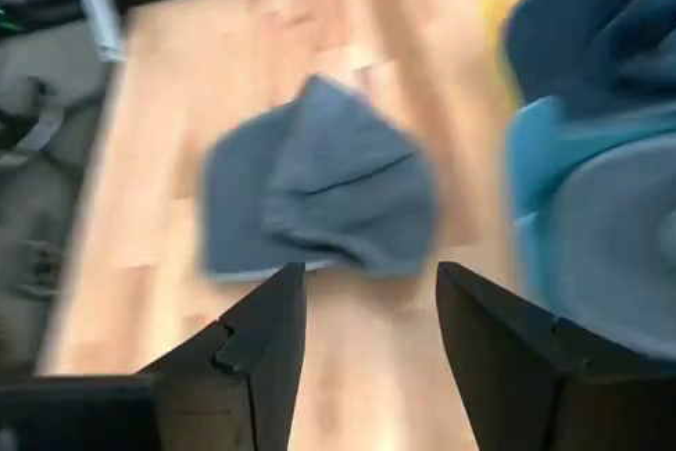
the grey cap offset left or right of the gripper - Left 1 in.
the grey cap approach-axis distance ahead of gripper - 12 in.
